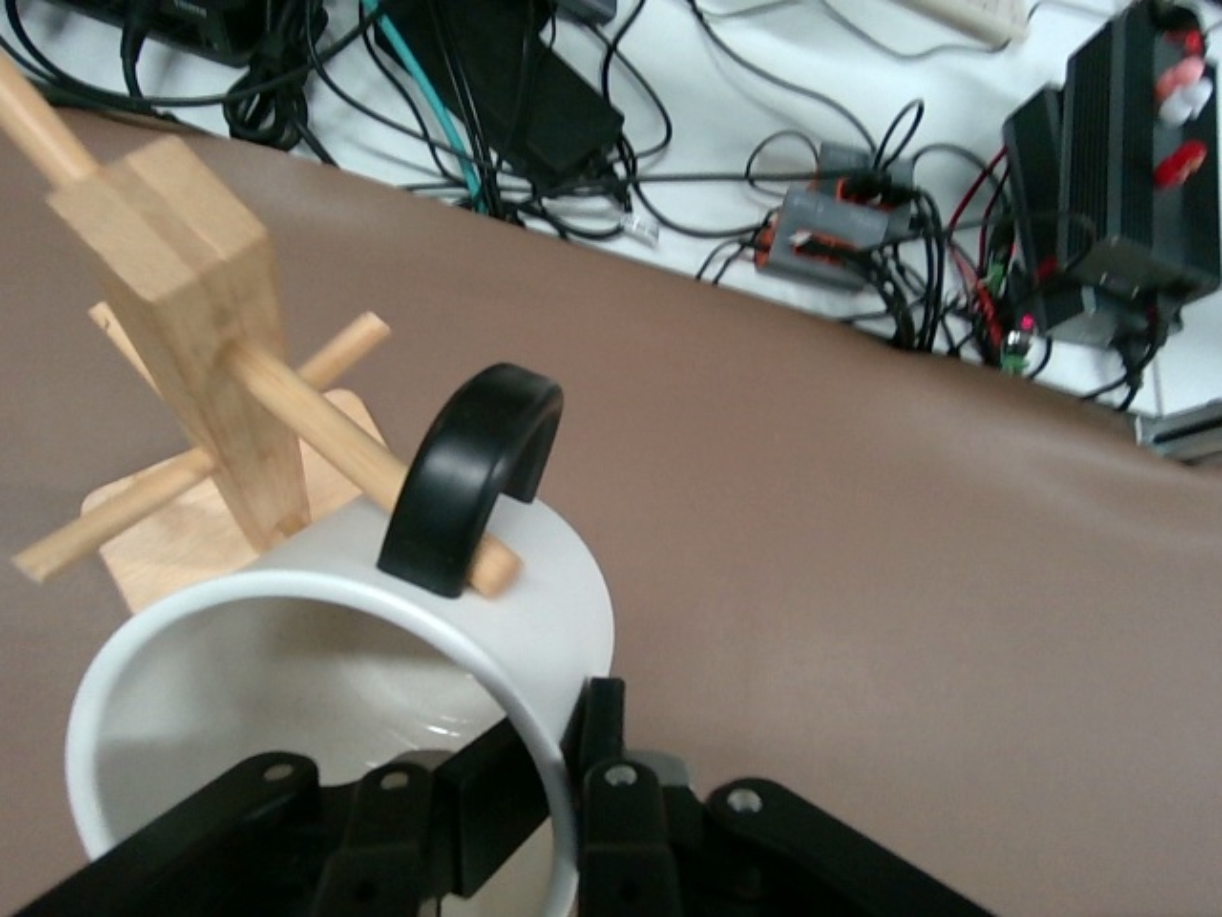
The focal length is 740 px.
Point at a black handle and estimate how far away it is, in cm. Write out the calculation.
Location: (485, 447)
Opposite edges: (427, 587), (520, 367)
Apparent size = √((520 - 427)² + (587 - 367)²) = 239 px
Actual size ≈ 4.4 cm
Distance = focal length × actual size / apparent size = 740 × 4.4 / 239 = 13.6 cm
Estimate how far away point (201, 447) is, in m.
0.211
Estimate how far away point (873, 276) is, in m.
0.565
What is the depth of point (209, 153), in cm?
47.4
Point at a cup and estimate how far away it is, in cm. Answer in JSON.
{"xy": [312, 654], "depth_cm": 19.0}
